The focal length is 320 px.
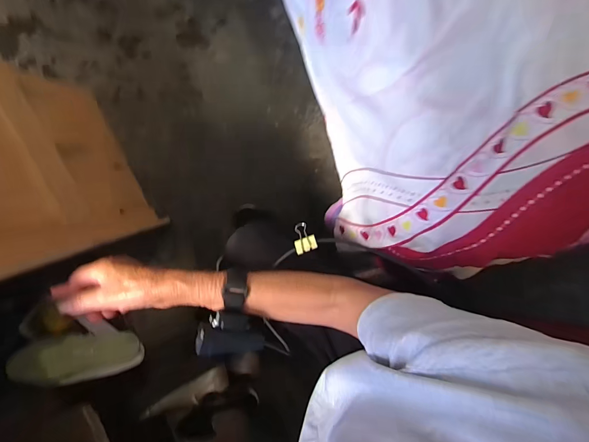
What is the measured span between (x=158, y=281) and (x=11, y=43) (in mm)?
812

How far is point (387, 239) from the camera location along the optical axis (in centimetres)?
45.0

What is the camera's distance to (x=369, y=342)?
0.932 feet

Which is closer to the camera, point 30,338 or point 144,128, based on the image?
point 30,338

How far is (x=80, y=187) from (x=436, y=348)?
2.183ft

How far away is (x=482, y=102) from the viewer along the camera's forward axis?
349mm

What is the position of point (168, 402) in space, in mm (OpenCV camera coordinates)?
(-274, 393, 692)

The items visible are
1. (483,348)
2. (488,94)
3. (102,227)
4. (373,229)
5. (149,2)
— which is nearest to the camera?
(483,348)

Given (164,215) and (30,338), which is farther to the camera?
(164,215)

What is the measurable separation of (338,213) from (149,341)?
669mm

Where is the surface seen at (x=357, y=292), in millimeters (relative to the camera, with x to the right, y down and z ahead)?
(67, 76, 338)

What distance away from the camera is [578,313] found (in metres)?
1.00

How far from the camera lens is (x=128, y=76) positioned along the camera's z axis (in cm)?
78.5

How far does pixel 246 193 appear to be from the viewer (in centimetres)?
85.4

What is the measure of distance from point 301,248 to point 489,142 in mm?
242

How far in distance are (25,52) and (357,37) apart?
823mm

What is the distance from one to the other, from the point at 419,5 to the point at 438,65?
0.07m

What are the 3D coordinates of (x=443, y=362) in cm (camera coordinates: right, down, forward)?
(9.6, 9.1, 20.5)

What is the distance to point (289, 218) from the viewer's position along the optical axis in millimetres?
870

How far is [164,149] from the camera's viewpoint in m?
0.80

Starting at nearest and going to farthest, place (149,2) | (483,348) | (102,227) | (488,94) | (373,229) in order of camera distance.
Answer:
(483,348) < (488,94) < (373,229) < (102,227) < (149,2)

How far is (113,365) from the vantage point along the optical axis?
2.125 feet

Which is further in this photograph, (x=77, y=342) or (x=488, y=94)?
(x=77, y=342)
